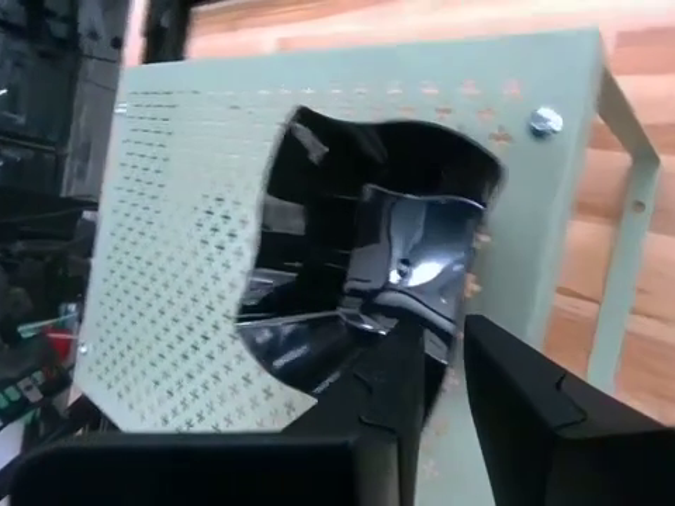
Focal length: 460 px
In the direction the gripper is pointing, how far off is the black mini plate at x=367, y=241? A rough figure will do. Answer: 4 cm
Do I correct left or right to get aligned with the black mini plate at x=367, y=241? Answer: left
